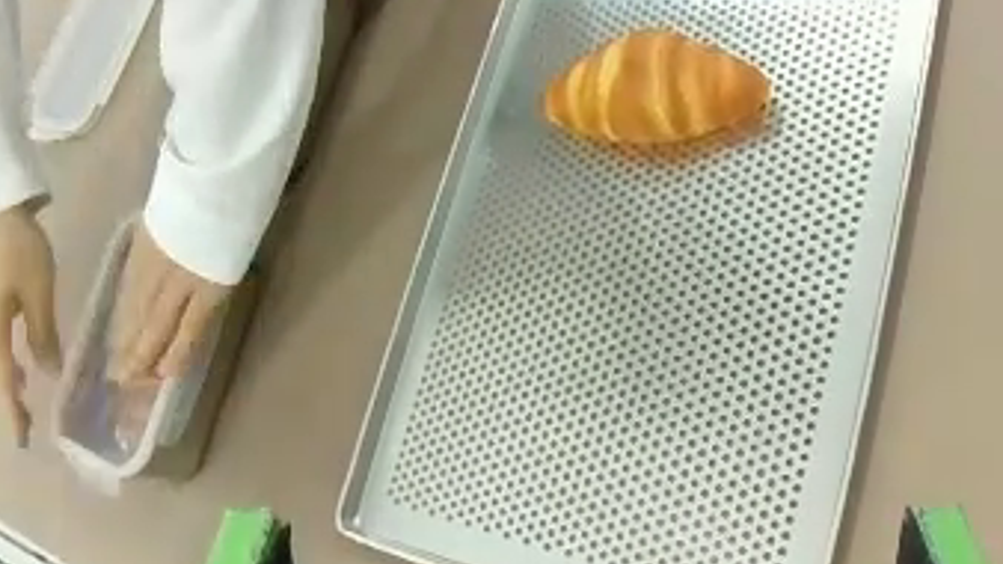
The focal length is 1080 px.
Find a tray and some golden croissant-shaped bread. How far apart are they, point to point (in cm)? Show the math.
Tray: at (657, 378), depth ~ 58.6 cm
Golden croissant-shaped bread: at (657, 90), depth ~ 60.8 cm
Gap across the image ~ 16.0 cm
Depth gap = 60.8 - 58.6 = 2.2 cm
Straight-line distance = sqrt(gap across the image**2 + depth gap**2) = sqrt(16.0**2 + 2.2**2) = 16.2 cm
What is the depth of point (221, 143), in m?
0.607
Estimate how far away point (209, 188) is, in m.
0.614
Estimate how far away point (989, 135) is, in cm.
55.0
